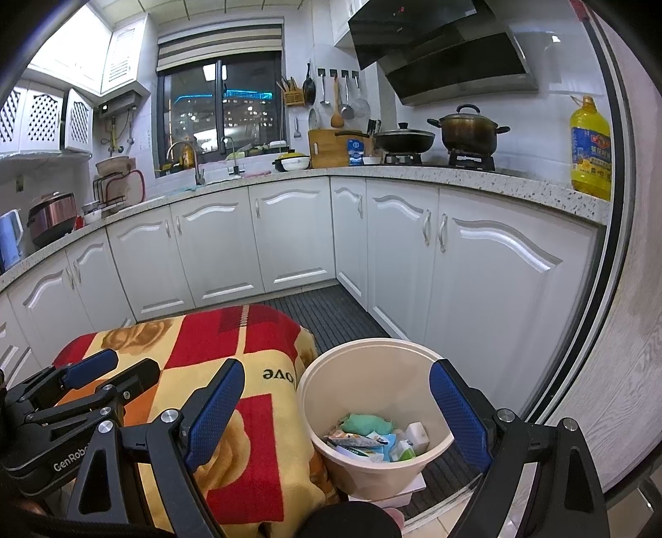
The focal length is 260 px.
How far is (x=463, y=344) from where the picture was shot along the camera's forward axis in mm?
649

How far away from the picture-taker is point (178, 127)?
139.9cm

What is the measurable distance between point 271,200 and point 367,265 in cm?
64.4

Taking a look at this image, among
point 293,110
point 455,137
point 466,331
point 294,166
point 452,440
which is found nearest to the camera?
point 452,440

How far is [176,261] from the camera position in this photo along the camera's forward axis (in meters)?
1.258

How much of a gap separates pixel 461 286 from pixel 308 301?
1.025 m

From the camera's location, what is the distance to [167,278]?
1280mm

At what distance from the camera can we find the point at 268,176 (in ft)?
4.059

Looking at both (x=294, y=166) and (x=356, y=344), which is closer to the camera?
(x=356, y=344)

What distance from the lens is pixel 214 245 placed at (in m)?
1.305

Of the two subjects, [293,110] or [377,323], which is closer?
[377,323]

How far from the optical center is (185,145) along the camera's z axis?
141.4 centimetres

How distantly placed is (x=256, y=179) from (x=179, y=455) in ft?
4.554

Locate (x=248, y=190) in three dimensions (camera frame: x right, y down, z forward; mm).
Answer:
(-453, -557, 1245)

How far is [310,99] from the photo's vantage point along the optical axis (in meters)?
1.426

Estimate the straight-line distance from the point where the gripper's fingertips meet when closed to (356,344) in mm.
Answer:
347

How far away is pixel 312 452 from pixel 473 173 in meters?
0.589

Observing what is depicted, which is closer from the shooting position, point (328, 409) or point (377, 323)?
point (328, 409)

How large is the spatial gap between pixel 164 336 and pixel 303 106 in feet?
6.177

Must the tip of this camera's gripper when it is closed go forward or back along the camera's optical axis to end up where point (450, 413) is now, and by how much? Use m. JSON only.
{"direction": "back", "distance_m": 0.040}

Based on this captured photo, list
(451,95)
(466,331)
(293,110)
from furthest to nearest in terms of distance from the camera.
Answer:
(293,110)
(451,95)
(466,331)

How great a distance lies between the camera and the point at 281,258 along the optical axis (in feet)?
4.876

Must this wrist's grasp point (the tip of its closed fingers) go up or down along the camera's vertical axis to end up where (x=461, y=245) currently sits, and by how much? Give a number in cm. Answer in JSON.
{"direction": "up", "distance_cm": 15.9}

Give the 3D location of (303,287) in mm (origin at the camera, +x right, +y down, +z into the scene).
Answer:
(-187, -38, 1617)

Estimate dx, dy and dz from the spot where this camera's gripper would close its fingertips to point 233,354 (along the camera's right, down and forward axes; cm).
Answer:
(-14.7, 5.2, 22.2)

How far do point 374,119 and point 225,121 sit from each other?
1141 millimetres

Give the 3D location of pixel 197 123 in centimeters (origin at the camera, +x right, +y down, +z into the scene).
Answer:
(-105.8, -132.8, 145.0)
